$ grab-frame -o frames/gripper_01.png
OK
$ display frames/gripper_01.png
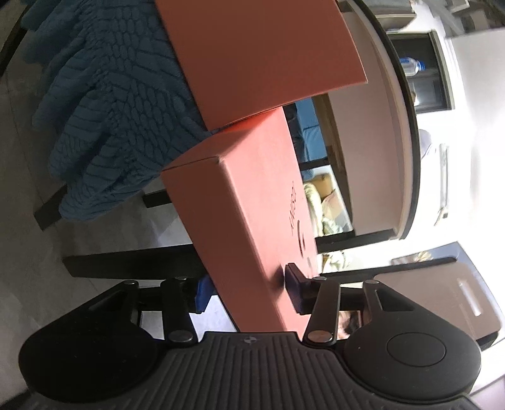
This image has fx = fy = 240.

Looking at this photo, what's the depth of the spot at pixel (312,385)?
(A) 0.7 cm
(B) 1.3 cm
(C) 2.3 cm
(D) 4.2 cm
(D)
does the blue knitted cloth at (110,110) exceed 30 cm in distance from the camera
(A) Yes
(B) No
(B)
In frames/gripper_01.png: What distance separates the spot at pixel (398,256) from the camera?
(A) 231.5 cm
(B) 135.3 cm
(A)
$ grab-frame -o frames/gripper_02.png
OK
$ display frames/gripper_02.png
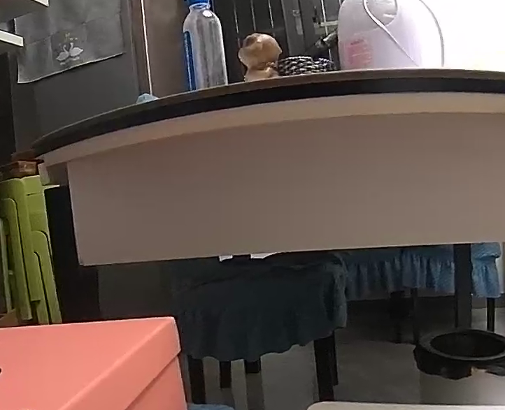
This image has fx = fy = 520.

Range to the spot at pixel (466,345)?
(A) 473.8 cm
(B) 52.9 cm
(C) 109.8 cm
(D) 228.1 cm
(C)
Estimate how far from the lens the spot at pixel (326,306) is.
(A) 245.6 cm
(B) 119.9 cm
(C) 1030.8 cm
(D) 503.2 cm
(B)
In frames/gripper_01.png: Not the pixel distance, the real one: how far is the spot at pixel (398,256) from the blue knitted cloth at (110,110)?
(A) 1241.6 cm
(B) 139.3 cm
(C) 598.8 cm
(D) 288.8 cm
(D)
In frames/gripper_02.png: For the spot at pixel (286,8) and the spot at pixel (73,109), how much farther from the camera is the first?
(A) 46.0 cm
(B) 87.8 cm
(A)
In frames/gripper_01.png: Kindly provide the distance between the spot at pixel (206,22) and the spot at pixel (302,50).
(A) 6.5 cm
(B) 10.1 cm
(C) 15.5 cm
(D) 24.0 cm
(A)
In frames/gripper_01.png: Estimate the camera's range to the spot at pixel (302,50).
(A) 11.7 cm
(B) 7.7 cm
(A)
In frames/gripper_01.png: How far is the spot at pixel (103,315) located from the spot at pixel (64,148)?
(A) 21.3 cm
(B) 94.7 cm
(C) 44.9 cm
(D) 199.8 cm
(A)
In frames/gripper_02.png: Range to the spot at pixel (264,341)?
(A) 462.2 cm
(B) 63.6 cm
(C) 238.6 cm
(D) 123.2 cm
(D)
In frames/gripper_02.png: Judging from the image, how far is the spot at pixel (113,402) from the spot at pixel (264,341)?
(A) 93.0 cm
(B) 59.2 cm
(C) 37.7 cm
(A)
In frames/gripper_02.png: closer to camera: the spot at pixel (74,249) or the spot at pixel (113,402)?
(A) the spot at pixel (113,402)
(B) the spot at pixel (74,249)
(A)
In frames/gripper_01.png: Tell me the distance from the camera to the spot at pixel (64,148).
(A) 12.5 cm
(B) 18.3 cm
(B)
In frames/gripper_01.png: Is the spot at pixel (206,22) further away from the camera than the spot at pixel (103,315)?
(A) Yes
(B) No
(A)
